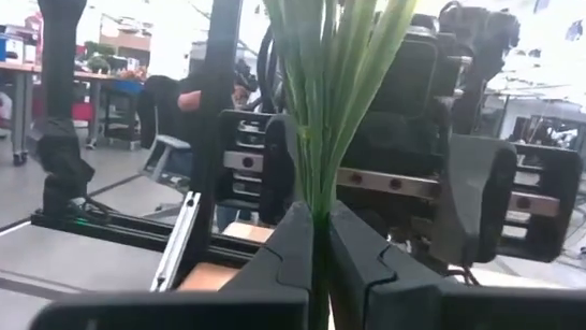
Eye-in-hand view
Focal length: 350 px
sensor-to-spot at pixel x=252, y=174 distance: 19.4 cm.
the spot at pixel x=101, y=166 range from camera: 356.1 cm.
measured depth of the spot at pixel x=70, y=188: 55.8 cm.
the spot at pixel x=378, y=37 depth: 9.6 cm.
